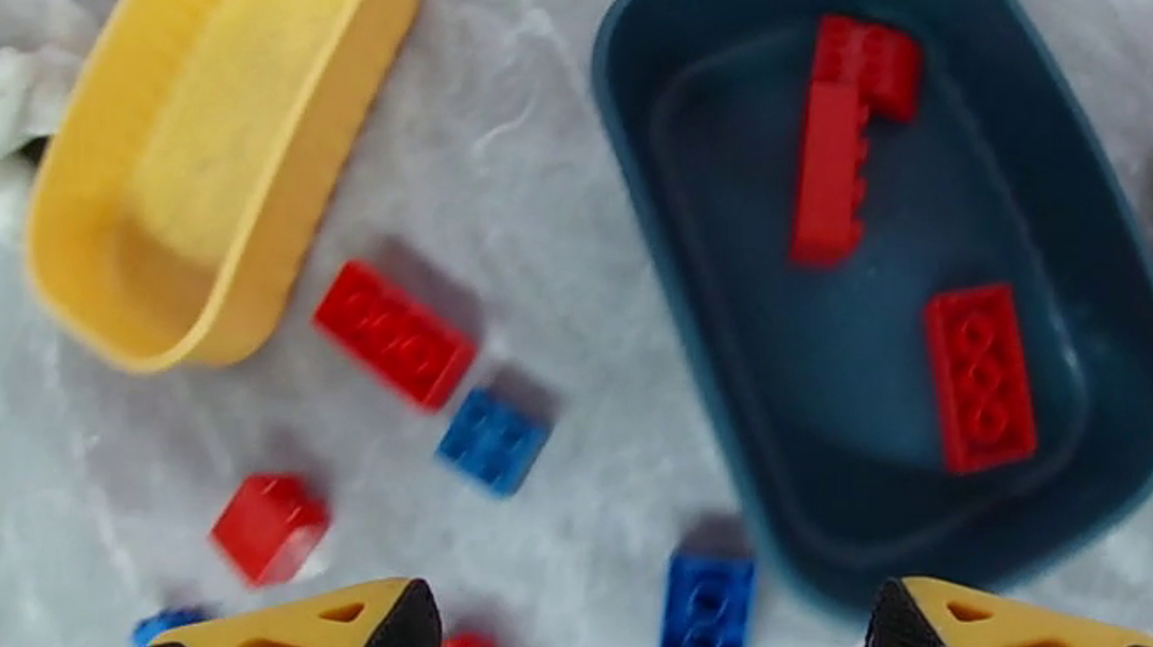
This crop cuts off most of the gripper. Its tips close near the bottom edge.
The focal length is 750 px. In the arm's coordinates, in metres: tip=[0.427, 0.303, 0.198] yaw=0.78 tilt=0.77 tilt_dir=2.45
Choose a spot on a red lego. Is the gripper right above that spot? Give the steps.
Red lego: pixel (364, 311)
Going straight down, the gripper lands at: (706, 519)
Gap right in the image ≈ -0.134 m
Gap up in the image ≈ 0.079 m
Image right, in the arm's axes = (cos(yaw), sin(yaw)) = (cos(0.78), sin(0.78)) = (0.711, 0.703)
Image up, in the arm's axes = (-sin(yaw), cos(yaw)) = (-0.703, 0.711)
Move = gap right · image right + gap up · image up = -0.134 · (0.711, 0.703) + 0.079 · (-0.703, 0.711) = (-0.151, -0.038) m
New position = tip + move = (0.427, 0.303) + (-0.151, -0.038) = (0.276, 0.265) m
Length of the move = √((-0.151)² + (-0.038)²) = 0.156 m
Lined up (within 0.02 m)? 0.156 ≥ 0.02, so no
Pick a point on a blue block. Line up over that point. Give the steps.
Blue block: pixel (709, 590)
Going straight down, the gripper lands at: (706, 519)
Gap right in the image ≈ 0.002 m
Gap up in the image ≈ -0.025 m
Image right, in the arm's axes = (cos(yaw), sin(yaw)) = (cos(0.78), sin(0.78)) = (0.711, 0.703)
Image up, in the arm's axes = (-sin(yaw), cos(yaw)) = (-0.703, 0.711)
Move = gap right · image right + gap up · image up = 0.002 · (0.711, 0.703) + (-0.025) · (-0.703, 0.711) = (0.019, -0.016) m
New position = tip + move = (0.427, 0.303) + (0.019, -0.016) = (0.446, 0.287) m
Length of the move = √(0.019² + (-0.016)²) = 0.025 m
Lined up already (within 0.02 m)? 0.025 ≥ 0.02, so no
